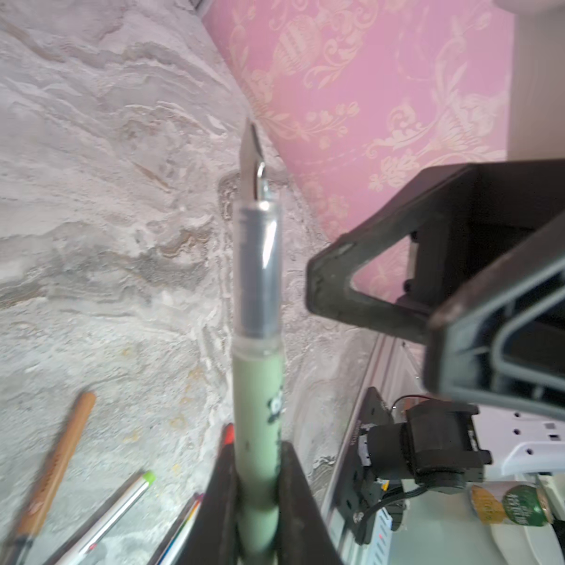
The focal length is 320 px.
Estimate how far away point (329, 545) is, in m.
0.06
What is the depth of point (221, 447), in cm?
30.2
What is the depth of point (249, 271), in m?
0.06
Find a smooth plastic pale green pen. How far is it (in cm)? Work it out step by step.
Location: (258, 359)
Edges: (233, 343), (282, 343)
Apparent size = 282 − 233 = 49 px
Actual size ≈ 1.0 cm
Distance = focal length × actual size ÷ apparent size = 320 × 1.0 ÷ 49 = 6.5 cm
